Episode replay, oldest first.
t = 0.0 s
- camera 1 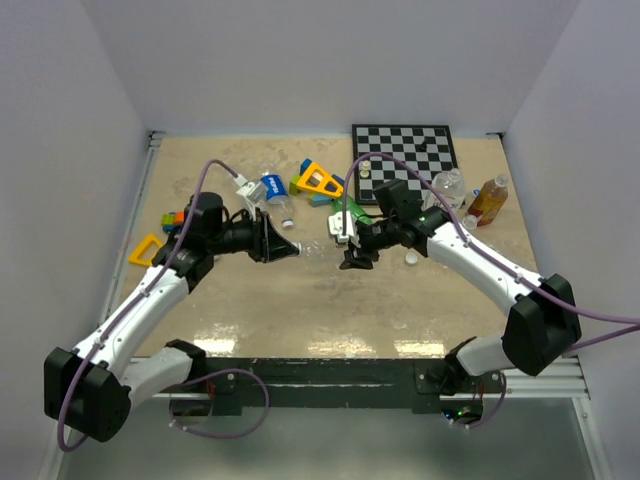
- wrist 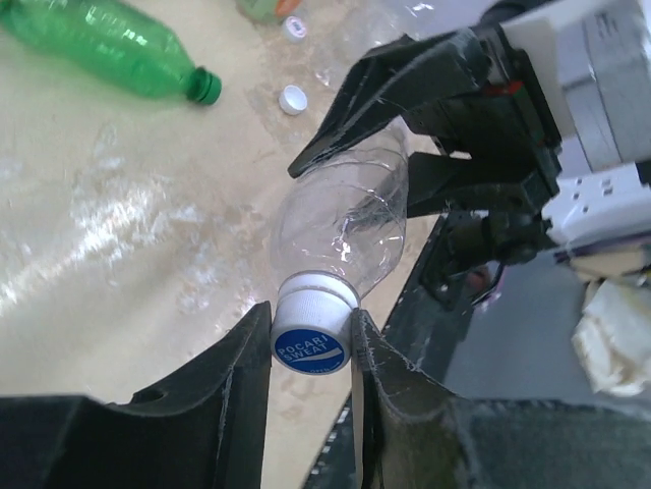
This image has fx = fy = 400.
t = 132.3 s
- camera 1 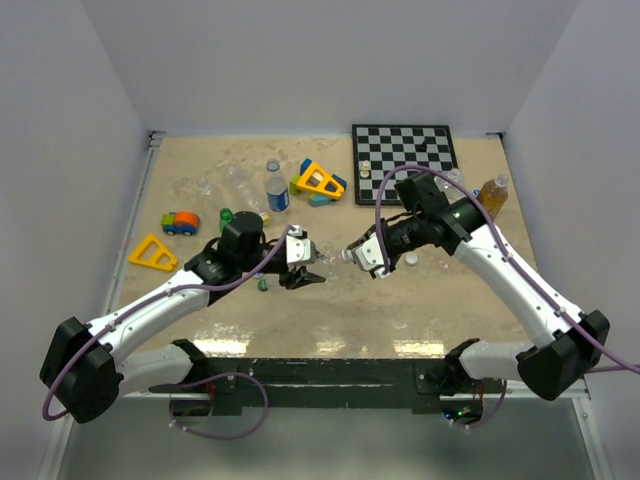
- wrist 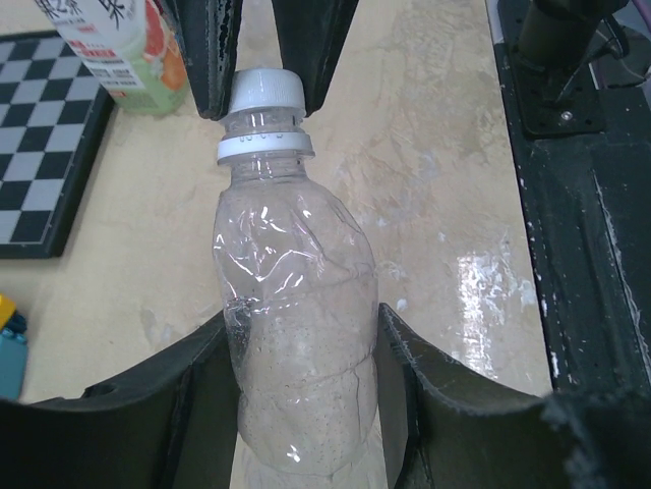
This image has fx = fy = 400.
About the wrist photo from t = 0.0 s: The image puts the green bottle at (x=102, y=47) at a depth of 29.7 centimeters.
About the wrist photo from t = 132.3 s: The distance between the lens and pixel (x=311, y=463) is 10.6 centimeters.
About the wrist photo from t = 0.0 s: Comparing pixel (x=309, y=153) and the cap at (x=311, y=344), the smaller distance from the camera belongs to the cap at (x=311, y=344).
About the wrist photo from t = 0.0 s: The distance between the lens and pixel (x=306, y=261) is 15.3 centimeters.
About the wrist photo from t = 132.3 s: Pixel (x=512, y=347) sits 30.1 centimeters from the camera.
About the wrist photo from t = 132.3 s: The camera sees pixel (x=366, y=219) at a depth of 36.1 centimeters.
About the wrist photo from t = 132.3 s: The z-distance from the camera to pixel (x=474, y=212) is 35.1 centimeters.
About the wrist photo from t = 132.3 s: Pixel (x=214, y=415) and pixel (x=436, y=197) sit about 30.4 centimeters from each other.
